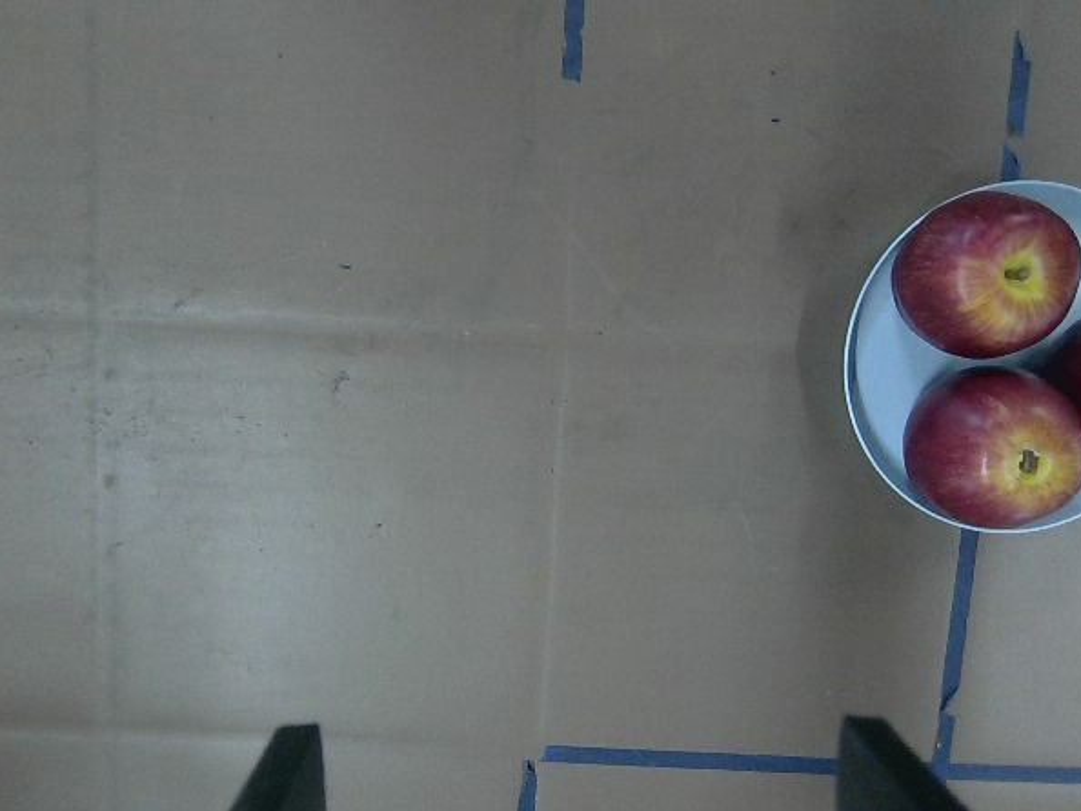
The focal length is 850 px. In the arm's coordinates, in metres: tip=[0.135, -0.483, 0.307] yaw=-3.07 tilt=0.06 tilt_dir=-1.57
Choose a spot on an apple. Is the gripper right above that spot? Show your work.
Apple: at (989, 268)
Where the gripper would land: (535, 511)
Error right in the image ≈ 0.206 m
Error up in the image ≈ 0.119 m
Image right, in the arm's axes = (cos(yaw), sin(yaw)) = (cos(-3.07), sin(-3.07)) = (-0.997, -0.072)
Image up, in the arm's axes = (-sin(yaw), cos(yaw)) = (0.072, -0.997)
Move = error right × image right + error up × image up = 0.206 × (-0.997, -0.072) + 0.119 × (0.072, -0.997) = (-0.197, -0.133) m
Target = tip + move = (0.135, -0.483) + (-0.197, -0.133) = (-0.062, -0.616) m
Length of the move = √((-0.197)² + (-0.133)²) = 0.238 m
Lined up (within 0.02 m)? 0.238 ≥ 0.02, so no
